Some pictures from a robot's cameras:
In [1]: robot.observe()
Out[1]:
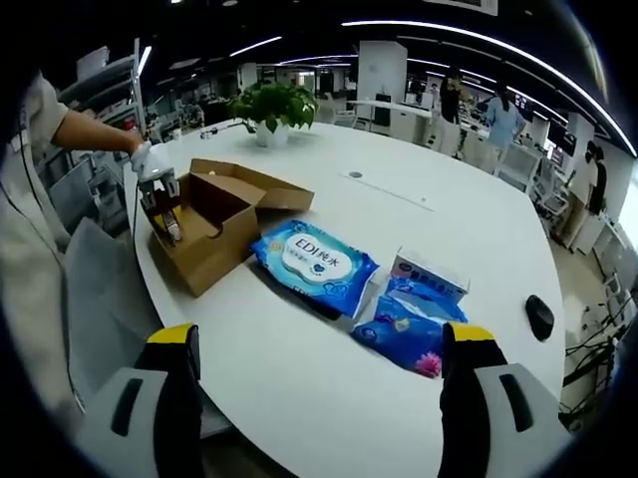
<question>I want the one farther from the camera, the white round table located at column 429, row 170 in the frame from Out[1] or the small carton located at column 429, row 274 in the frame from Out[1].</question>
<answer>the white round table</answer>
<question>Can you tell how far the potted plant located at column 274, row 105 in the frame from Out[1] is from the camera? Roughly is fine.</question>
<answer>roughly 671 millimeters</answer>
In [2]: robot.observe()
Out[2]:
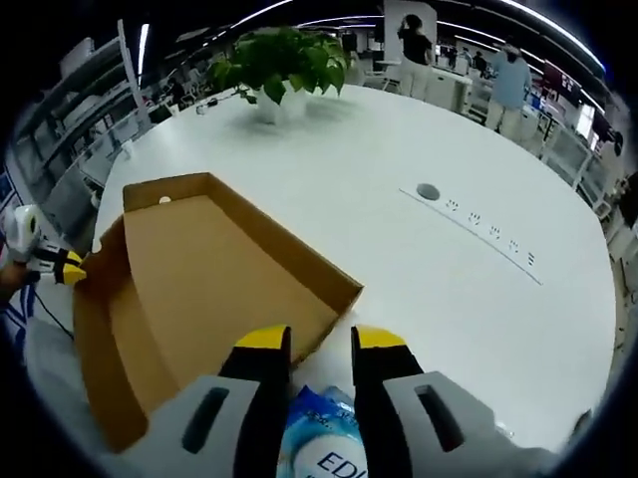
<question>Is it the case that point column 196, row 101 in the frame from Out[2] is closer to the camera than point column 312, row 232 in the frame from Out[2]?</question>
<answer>nope</answer>
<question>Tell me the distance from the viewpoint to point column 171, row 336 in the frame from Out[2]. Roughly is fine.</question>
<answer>roughly 112 millimeters</answer>
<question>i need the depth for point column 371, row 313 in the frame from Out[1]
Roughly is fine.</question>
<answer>roughly 277 millimeters</answer>
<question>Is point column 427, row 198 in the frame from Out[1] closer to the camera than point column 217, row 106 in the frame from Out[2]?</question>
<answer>yep</answer>
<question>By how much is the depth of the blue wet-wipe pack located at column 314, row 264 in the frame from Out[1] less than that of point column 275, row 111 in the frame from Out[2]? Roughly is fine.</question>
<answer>186 millimeters</answer>
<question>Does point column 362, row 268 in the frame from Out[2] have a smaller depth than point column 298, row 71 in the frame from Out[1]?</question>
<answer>yep</answer>
